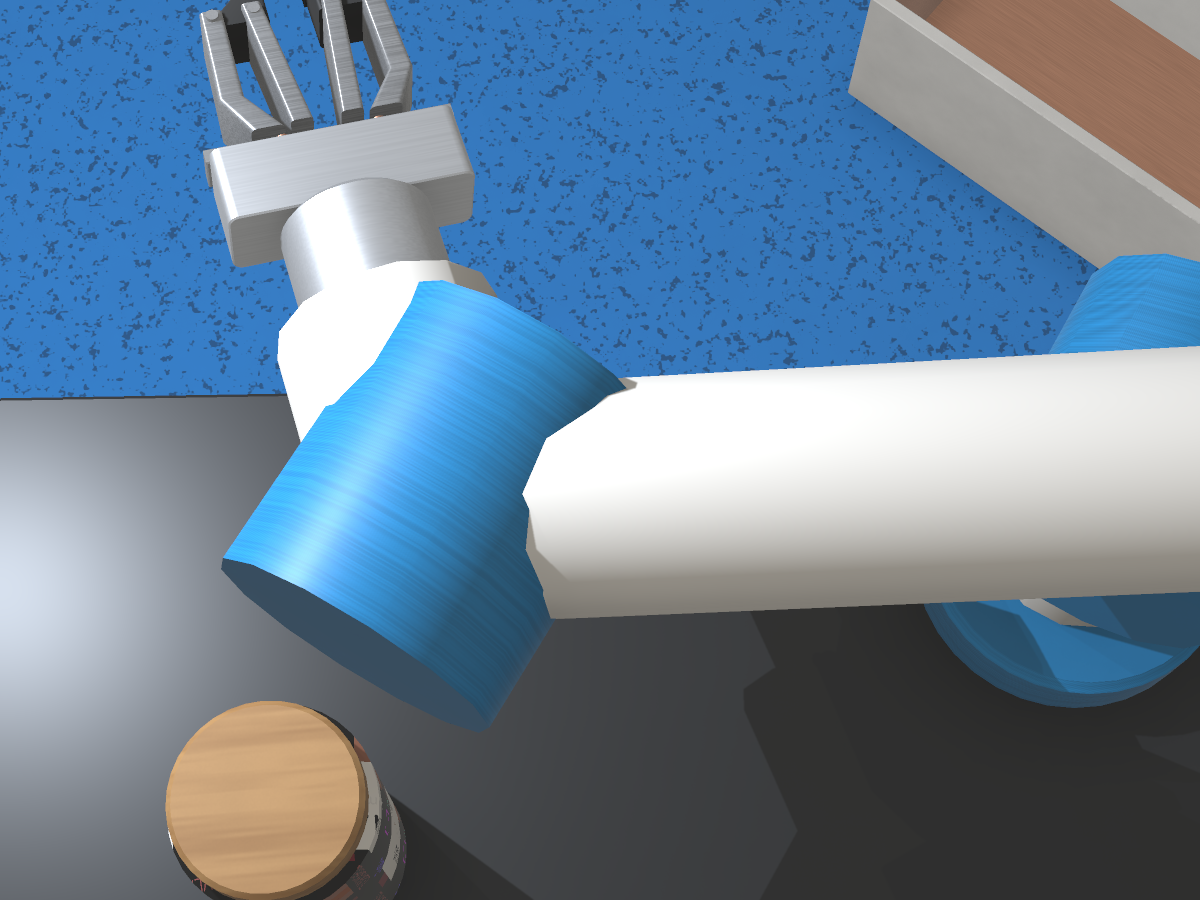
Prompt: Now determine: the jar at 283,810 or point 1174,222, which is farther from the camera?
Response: point 1174,222

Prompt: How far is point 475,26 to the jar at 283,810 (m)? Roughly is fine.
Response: approximately 1.2 meters

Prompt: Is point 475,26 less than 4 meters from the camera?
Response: yes

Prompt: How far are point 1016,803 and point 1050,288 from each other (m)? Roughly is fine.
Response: approximately 1.0 meters

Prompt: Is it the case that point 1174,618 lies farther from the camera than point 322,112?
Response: no

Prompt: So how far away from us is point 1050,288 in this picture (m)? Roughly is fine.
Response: approximately 1.7 meters

